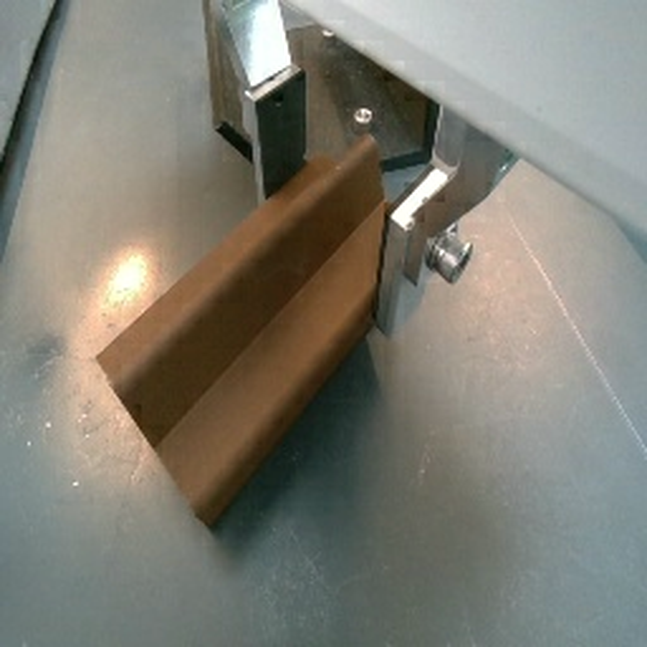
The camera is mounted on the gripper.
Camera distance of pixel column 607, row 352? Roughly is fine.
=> 15 cm
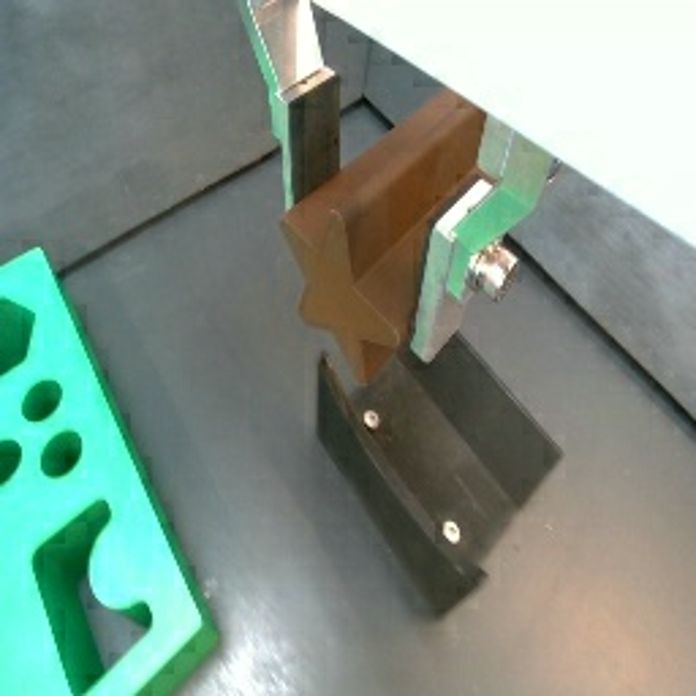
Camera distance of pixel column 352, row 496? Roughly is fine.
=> 29 cm
